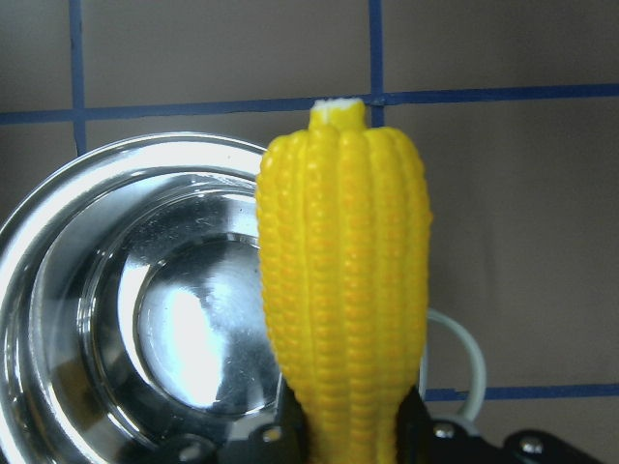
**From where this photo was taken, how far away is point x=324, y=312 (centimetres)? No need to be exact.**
Close to 12 centimetres.

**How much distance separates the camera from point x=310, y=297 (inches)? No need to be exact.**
That's 5 inches.

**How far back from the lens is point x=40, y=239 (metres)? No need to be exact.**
The camera is 0.25 metres from point x=40, y=239.

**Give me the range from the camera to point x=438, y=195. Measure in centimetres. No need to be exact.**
Its depth is about 36 centimetres.

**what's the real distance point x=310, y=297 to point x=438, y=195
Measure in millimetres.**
About 264 millimetres apart.

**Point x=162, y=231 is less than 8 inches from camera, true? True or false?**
False

